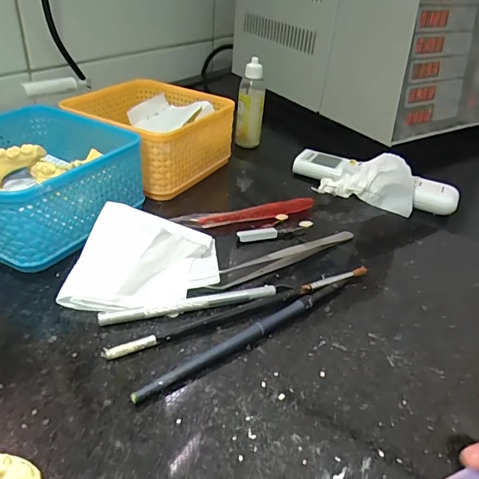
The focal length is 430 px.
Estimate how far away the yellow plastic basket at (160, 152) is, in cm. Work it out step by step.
Opposite edges: (58, 106), (235, 106)
Physical span across the view ≈ 18.0 cm
Span in the image = 235 - 58 = 177 px
Distance = focal length · physical span / span in the image = 430 · 18.0 / 177 = 43.7 cm
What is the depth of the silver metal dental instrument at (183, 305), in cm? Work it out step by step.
Opposite edges: (97, 321), (291, 287)
Physical span across the view ≈ 12.8 cm
Span in the image = √((291 - 97)² + (321 - 287)²) = 197 px
Distance = focal length · physical span / span in the image = 430 · 12.8 / 197 = 27.9 cm
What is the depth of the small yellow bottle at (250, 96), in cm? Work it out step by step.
Opposite edges: (255, 56), (245, 148)
Physical span across the view ≈ 11.8 cm
Span in the image = √((255 - 245)² + (148 - 56)²) = 93 px
Distance = focal length · physical span / span in the image = 430 · 11.8 / 93 = 54.6 cm
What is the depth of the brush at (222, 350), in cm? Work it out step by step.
Opposite edges: (133, 401), (311, 300)
Physical span across the view ≈ 12.1 cm
Span in the image = √((311 - 133)² + (401 - 300)²) = 205 px
Distance = focal length · physical span / span in the image = 430 · 12.1 / 205 = 25.4 cm
